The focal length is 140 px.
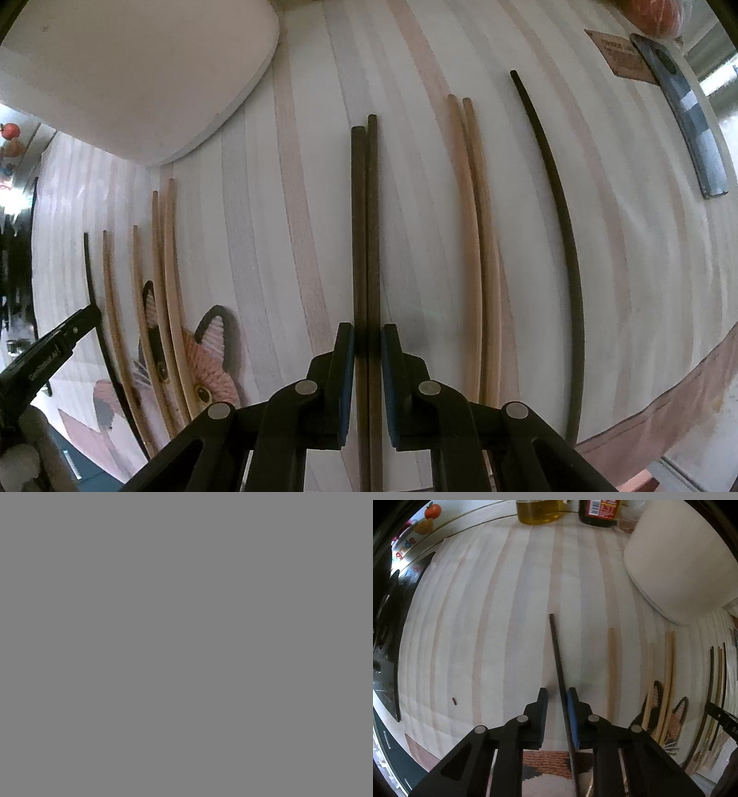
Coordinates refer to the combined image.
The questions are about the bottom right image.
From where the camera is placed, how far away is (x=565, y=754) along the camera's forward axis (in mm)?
115

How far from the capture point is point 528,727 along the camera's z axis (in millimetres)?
68

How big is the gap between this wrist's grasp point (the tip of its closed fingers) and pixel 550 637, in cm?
5.1

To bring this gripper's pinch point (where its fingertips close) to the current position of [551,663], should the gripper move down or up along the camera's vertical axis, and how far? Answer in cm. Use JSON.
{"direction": "up", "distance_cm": 2.7}

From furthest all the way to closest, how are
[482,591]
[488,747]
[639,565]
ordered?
[482,591] > [639,565] > [488,747]

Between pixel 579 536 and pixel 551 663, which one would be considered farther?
pixel 579 536

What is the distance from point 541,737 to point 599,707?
7.8 cm

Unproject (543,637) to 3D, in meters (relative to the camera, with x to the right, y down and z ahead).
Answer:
(-0.013, -0.017, 0.132)

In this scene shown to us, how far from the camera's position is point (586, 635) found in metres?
0.132

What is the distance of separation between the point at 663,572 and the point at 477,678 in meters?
0.216

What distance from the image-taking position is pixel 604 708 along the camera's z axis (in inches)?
4.83

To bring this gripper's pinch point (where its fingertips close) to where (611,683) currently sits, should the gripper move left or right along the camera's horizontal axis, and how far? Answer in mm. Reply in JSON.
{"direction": "right", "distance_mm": 52}

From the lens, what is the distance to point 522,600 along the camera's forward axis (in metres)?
0.138

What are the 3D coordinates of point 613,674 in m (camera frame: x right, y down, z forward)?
(0.054, 0.019, 0.127)

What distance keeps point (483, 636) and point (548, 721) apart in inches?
4.24

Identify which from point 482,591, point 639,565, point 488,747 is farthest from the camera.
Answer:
point 482,591

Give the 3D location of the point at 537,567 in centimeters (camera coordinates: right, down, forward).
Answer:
(-2.3, -10.6, 14.4)

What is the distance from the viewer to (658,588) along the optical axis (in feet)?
0.349

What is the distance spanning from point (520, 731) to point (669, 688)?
0.161m

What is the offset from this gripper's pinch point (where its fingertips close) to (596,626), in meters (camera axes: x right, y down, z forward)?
(0.039, -0.063, 0.003)

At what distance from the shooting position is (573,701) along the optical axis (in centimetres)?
9.1

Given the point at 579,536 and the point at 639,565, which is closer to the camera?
the point at 639,565

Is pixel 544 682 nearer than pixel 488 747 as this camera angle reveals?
No

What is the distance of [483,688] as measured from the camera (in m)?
0.125

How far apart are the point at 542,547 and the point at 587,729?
0.679 feet

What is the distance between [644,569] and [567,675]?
0.141m

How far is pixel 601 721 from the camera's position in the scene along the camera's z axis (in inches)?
2.73
